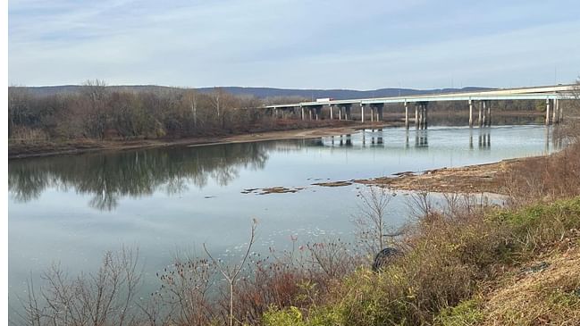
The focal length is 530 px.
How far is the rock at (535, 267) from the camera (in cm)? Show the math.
Opposite edges: (522, 271), (549, 263)
True size: about 35.5 cm
Size in pixels = sqrt((549 - 522)^2 + (271 - 263)^2) = 28 px
Distance from the camera = focal length * true size / size in pixels = 530 * 35.5 / 28 = 672.0 cm
